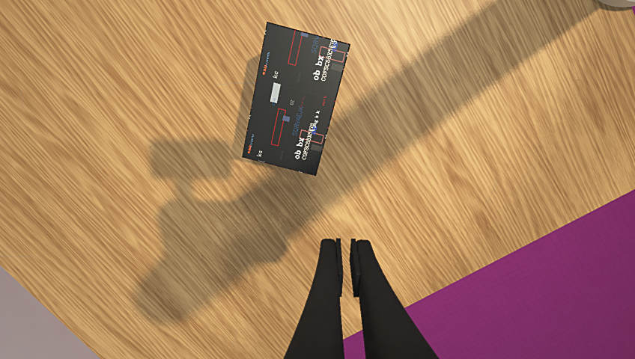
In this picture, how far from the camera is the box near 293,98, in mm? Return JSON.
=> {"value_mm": 210}
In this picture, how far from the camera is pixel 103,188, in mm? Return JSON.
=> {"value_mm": 333}
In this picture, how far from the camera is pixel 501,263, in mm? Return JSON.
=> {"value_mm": 1171}
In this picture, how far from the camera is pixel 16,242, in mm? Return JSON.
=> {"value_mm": 358}
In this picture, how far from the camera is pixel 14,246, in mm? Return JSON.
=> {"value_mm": 359}
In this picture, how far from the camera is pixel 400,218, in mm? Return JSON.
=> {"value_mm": 329}
